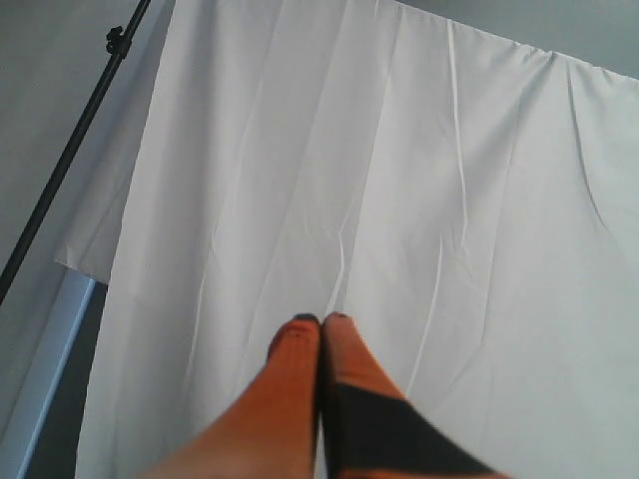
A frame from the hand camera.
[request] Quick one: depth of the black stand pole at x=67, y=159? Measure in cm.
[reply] 76.0 cm.
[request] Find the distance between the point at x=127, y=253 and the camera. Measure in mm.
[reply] 838 mm.
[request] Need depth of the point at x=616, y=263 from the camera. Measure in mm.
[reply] 893 mm.
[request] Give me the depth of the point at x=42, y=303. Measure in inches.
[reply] 42.0 in.
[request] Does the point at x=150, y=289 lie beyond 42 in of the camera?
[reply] No.
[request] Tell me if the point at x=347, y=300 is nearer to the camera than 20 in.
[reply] No.
